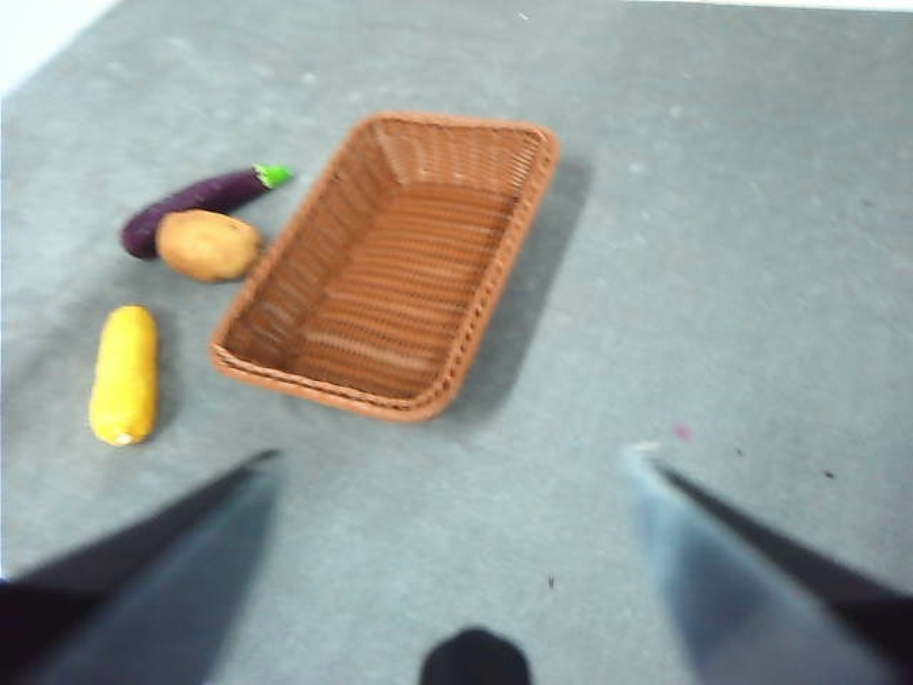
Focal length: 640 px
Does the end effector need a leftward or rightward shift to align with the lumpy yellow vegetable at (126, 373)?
Left
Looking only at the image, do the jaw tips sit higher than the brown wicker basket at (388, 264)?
No
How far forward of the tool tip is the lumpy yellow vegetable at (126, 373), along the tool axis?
34.0 cm
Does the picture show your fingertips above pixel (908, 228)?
No
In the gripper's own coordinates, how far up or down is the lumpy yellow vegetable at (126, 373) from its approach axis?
13.1 cm down
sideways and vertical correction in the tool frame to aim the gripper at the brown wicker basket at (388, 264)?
6.7 cm to the left and 6.8 cm down
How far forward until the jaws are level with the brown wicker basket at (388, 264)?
42.6 cm
